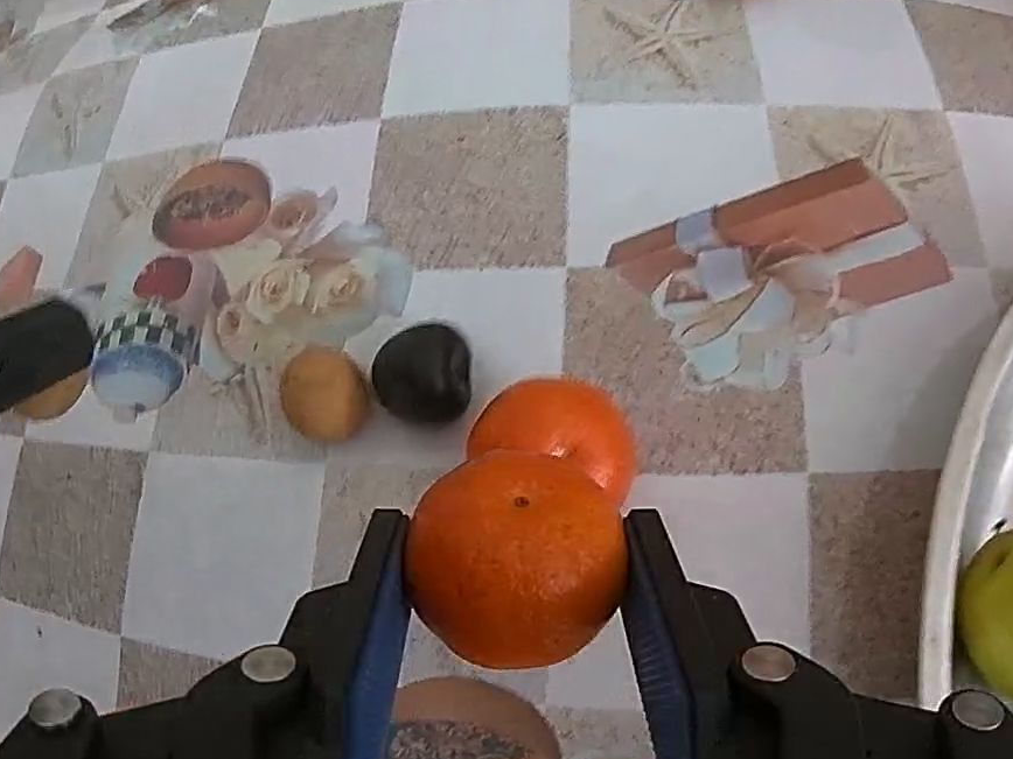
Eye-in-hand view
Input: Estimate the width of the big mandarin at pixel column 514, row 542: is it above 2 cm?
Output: Yes.
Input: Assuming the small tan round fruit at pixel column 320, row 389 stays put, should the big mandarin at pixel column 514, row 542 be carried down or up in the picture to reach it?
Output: Up.
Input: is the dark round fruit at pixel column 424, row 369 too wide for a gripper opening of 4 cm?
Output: No.
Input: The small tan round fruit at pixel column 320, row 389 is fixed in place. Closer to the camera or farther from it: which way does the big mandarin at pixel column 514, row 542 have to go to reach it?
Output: Farther.
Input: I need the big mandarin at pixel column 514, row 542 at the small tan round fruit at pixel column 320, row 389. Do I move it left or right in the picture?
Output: Left.
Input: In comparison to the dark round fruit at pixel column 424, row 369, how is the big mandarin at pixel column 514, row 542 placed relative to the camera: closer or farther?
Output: Closer.
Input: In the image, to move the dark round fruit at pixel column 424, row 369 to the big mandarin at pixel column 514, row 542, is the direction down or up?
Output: Down.
